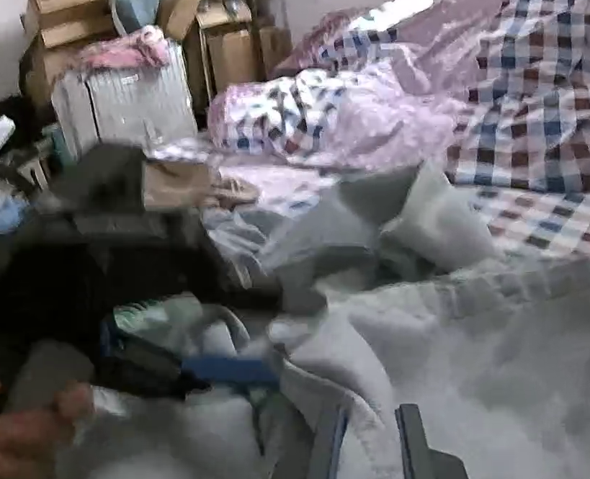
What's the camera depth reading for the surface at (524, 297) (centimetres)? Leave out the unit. 23.2
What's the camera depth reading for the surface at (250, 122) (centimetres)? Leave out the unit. 81.6
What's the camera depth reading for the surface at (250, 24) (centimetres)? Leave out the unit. 150.4
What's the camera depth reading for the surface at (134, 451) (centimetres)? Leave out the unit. 21.3
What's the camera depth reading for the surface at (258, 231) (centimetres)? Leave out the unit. 42.2
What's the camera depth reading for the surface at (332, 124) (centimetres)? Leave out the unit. 72.6
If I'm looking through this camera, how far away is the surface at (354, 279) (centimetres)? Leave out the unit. 35.7
